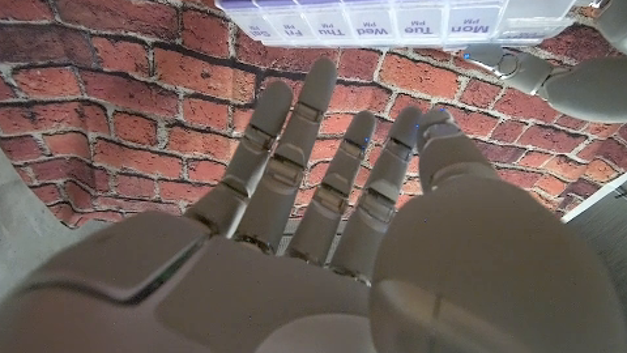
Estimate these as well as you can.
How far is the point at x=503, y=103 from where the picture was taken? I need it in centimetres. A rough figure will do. About 67 centimetres
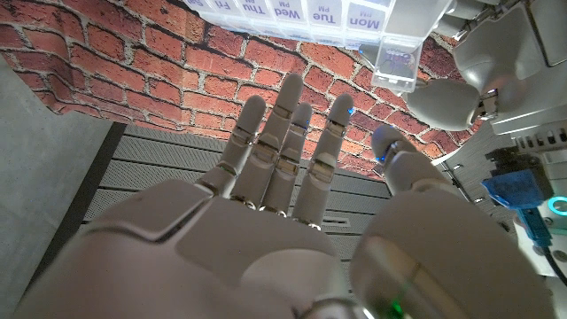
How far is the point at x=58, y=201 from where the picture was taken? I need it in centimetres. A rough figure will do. About 97 centimetres
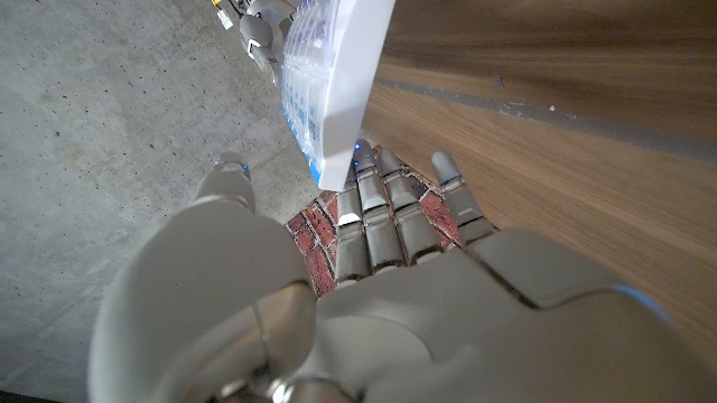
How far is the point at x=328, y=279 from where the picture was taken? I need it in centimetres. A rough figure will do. About 67 centimetres
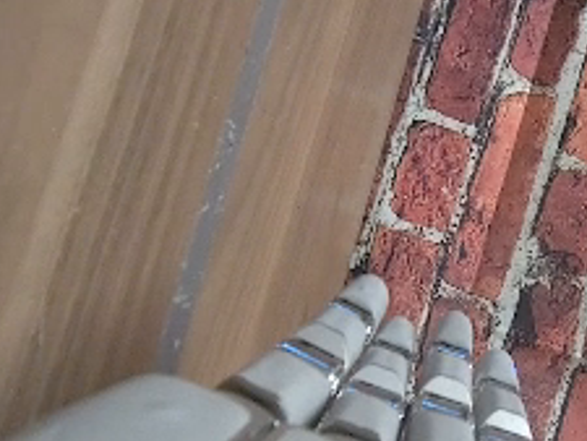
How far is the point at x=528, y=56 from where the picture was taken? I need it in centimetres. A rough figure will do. About 52 centimetres
